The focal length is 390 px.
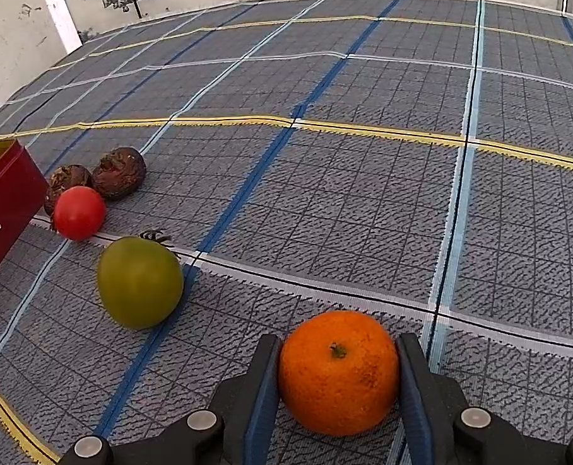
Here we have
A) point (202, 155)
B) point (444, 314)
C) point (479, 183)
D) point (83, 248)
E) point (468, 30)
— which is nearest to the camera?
point (444, 314)

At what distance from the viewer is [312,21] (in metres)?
0.379

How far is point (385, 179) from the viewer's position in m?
0.181

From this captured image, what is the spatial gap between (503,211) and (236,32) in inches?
14.66

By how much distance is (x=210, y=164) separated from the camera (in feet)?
0.724

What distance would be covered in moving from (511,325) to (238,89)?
0.250 meters

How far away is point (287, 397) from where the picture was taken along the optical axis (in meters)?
0.102

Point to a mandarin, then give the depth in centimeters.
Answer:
(339,373), 9.5 centimeters

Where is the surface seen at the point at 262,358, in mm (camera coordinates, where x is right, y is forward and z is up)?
(-7, 103, -34)

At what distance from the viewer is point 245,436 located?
7.3cm

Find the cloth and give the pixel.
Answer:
[532,229]

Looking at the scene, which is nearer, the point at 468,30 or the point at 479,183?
the point at 479,183

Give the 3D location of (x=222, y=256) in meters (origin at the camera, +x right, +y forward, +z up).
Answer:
(-0.028, 0.169, -0.010)

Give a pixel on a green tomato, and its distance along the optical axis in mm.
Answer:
[140, 281], 135 mm

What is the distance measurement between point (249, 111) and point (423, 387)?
215mm

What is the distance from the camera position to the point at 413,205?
16.6 cm

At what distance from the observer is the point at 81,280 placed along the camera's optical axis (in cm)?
18.1

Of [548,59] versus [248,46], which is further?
[248,46]

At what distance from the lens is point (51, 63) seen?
59.85 inches

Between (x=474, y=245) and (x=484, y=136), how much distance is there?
81 mm
